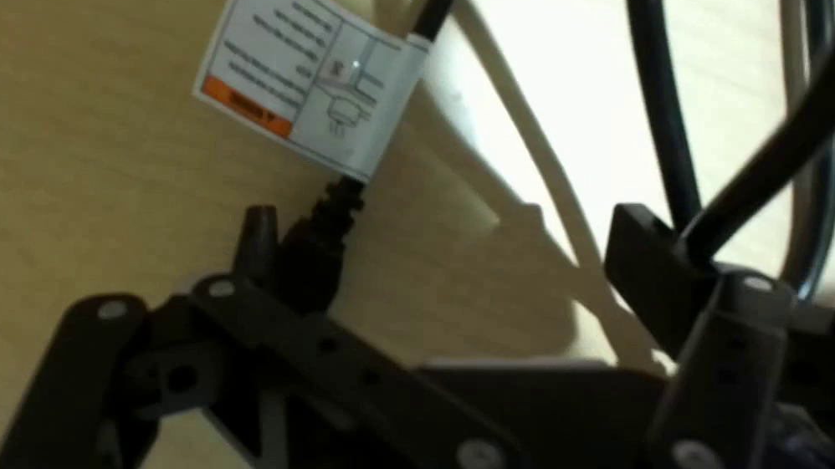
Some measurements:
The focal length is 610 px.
width of the white printed paper tag in scene (mm)	62
sensor-to-white printed paper tag distance (mm)	187
